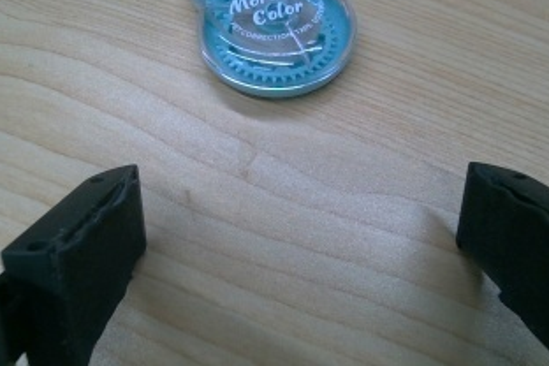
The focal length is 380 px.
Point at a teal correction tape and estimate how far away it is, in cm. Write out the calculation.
Location: (273, 18)
Opposite edges: (203, 21), (352, 21)
Span in pixels = 352 − 203 = 149 px
Actual span ≈ 5.0 cm
Depth = focal length × actual span ÷ span in pixels = 380 × 5.0 ÷ 149 = 12.8 cm
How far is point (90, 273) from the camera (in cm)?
6.3
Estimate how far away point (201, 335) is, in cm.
9.0
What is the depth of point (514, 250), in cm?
7.1
